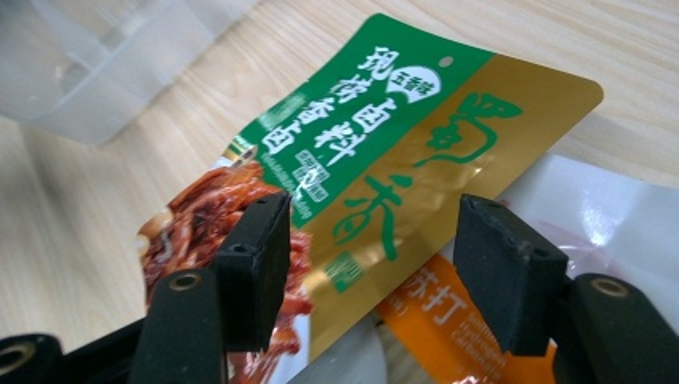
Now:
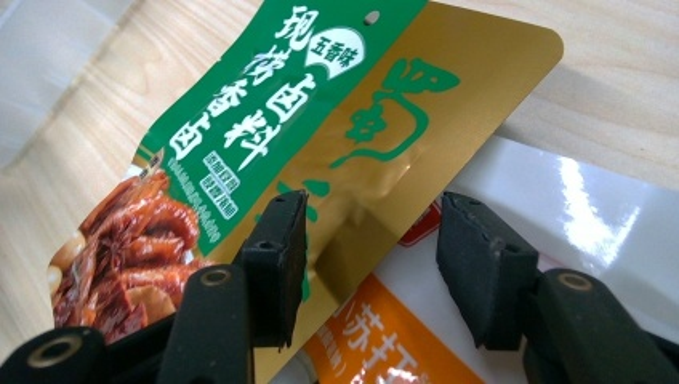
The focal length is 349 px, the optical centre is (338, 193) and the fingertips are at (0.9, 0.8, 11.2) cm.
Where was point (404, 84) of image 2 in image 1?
[476, 110]
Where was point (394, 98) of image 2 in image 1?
[468, 120]
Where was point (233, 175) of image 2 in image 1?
[322, 169]
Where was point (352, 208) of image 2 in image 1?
[433, 196]
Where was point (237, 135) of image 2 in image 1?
[327, 139]
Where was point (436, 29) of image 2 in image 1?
[502, 74]
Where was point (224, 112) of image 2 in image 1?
[314, 121]
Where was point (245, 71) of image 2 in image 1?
[332, 91]
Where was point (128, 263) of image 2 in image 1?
[225, 231]
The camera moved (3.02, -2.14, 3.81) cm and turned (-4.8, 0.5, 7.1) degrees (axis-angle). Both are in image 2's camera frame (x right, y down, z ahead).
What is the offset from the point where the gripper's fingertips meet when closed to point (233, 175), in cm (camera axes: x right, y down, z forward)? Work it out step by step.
Match in image 1: (322, 169)
Lens distortion: small
Without the rotation = (322, 169) rotated by (4.8, -0.5, -7.1) degrees = (314, 142)
Parallax in x = 314 − 233 = 81 px
Pixels from centre = 314 − 338 = -24 px
Depth = (focal length × move right − pixels from centre × move ahead) / parallax = (349 × 3.02 − (-24) × 3.81) / 81 = (1053.98 − (-91.44)) / 81 = 1145.42 / 81 = 14.1 cm
Right of the camera = (x − centre x) × depth / focal length = (233 − 338) × 14.1 / 349 = -4.2 cm
Down from the camera = (y − centre y) × depth / focal length = (175 − 193) × 14.1 / 349 = -0.7 cm
Offset = (right, down, depth) − fingertips = (-4.2, -0.7, 14.1) − (0.9, 0.8, 11.2) = (-5.1, -1.5, 2.9) cm
Is that point where the fingertips would close? no
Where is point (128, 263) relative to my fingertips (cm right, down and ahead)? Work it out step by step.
Match in image 1: (225, 231)
Lens distortion: small
Without the rotation = (225, 231) rotated by (4.8, -0.5, -7.1) degrees = (226, 216)
Parallax in x = 226 − 128 = 98 px
Pixels from centre = 226 − 338 = -112 px
Depth = (focal length × move right − pixels from centre × move ahead) / parallax = (349 × 3.02 − (-112) × 3.81) / 98 = (1053.98 − (-426.72)) / 98 = 1480.7 / 98 = 15.1 cm
Right of the camera = (x − centre x) × depth / focal length = (128 − 338) × 15.1 / 349 = -9.1 cm
Down from the camera = (y − centre y) × depth / focal length = (263 − 193) × 15.1 / 349 = 3.0 cm
Offset = (right, down, depth) − fingertips = (-9.1, 3.0, 15.1) − (0.9, 0.8, 11.2) = (-10.0, 2.2, 3.9) cm
Is that point where the fingertips would close? no
